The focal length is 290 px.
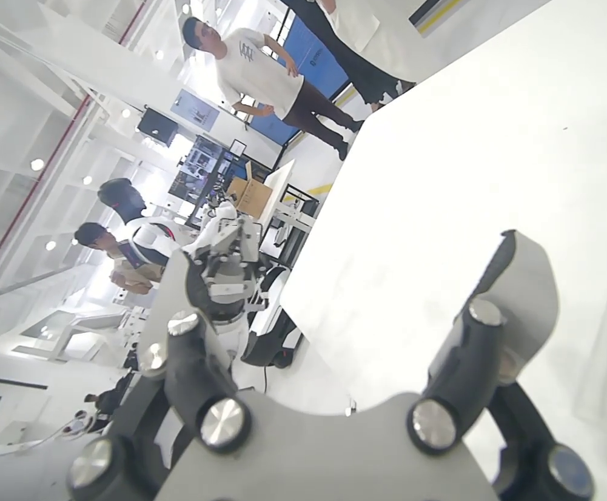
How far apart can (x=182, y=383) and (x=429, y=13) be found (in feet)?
9.842

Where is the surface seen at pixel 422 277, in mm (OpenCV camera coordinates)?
(151, 32, 328)

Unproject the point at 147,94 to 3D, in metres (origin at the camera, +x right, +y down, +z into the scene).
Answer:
(-2.314, -2.384, 4.343)

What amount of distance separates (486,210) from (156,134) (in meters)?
5.261

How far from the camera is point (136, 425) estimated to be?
0.074m

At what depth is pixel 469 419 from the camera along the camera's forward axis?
58 millimetres

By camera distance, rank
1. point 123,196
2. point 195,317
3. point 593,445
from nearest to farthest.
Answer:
point 195,317
point 593,445
point 123,196

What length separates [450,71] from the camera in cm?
45.6

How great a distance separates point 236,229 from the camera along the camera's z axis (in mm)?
314

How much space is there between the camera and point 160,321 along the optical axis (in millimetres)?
94

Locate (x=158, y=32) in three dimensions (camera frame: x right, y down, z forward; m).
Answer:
(-2.254, -3.463, 4.453)

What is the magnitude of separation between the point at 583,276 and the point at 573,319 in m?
0.034

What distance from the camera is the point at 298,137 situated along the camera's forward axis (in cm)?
452.4

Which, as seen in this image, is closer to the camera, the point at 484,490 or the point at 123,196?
the point at 484,490

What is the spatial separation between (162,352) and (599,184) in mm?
310

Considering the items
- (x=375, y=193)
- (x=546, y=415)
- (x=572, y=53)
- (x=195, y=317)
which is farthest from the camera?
(x=375, y=193)

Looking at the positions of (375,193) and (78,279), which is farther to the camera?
(78,279)

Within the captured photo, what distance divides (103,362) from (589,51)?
590.2 cm

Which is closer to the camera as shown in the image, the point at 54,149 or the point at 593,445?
the point at 593,445

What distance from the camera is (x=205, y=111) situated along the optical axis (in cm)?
453.7

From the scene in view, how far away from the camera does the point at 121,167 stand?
506.0cm

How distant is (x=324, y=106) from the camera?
2.217 meters

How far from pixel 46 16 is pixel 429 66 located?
456.7 cm
